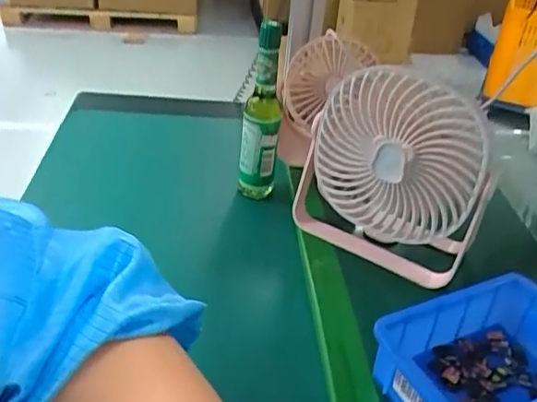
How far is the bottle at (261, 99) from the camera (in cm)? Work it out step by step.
Endpoints: (271, 20), (253, 198)
Real span ≈ 18.5 cm
Span in the image = sqrt((271 - 253)^2 + (198 - 20)^2) = 179 px
Focal length ≈ 530 px
Depth = focal length * real span / span in the image = 530 * 18.5 / 179 = 54.8 cm
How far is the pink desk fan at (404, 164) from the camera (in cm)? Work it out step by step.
Endpoints: (311, 127), (485, 209)
Real span ≈ 17.3 cm
Span in the image = sqrt((485 - 311)^2 + (209 - 127)^2) = 192 px
Depth = focal length * real span / span in the image = 530 * 17.3 / 192 = 47.8 cm
